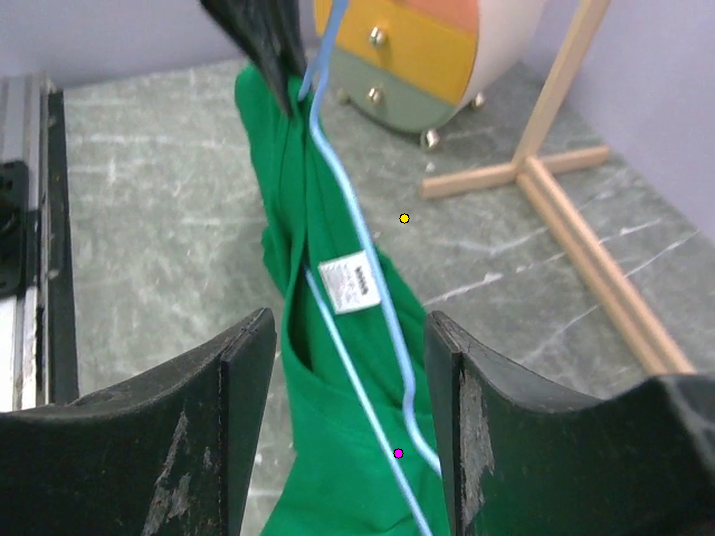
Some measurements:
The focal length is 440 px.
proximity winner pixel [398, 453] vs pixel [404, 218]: Pixel [398, 453].
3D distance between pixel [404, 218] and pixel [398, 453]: 31.1 centimeters.
